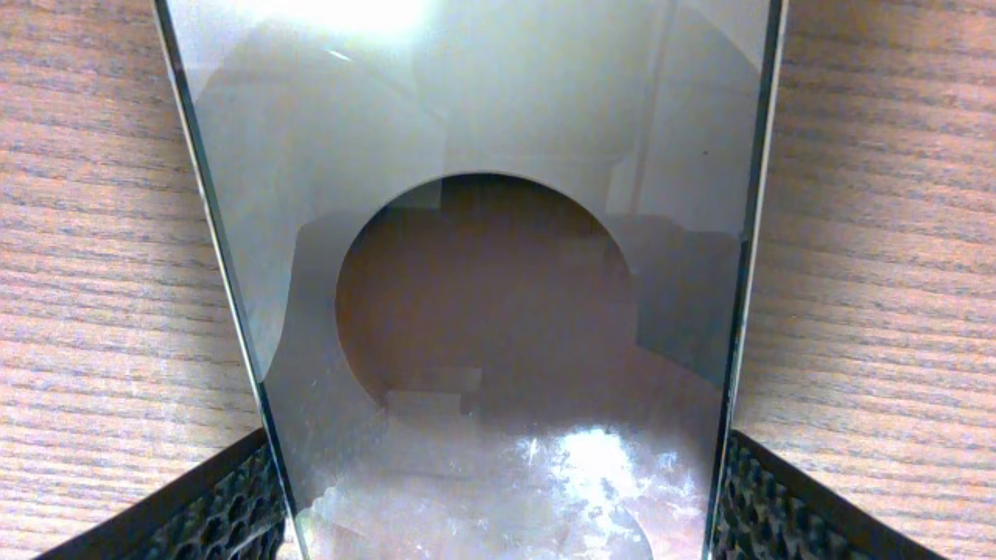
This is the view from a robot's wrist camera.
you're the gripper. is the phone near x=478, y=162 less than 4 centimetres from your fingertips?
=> No
